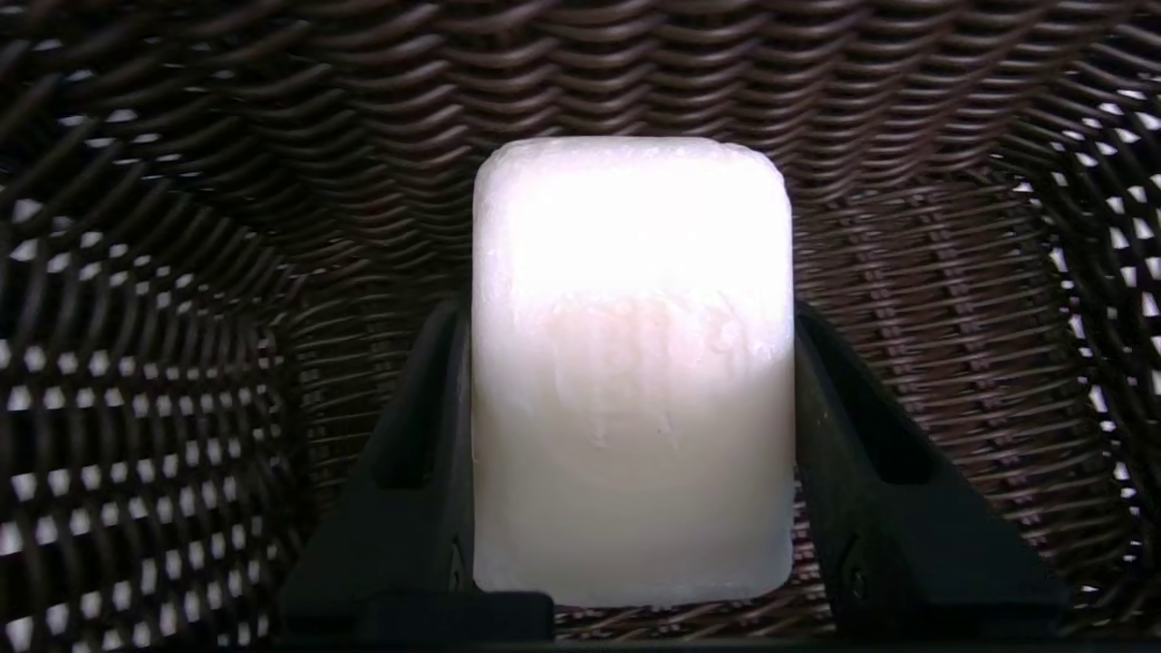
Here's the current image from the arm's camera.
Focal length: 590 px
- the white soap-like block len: 90 millimetres.
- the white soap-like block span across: 61 millimetres.
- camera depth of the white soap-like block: 111 millimetres.
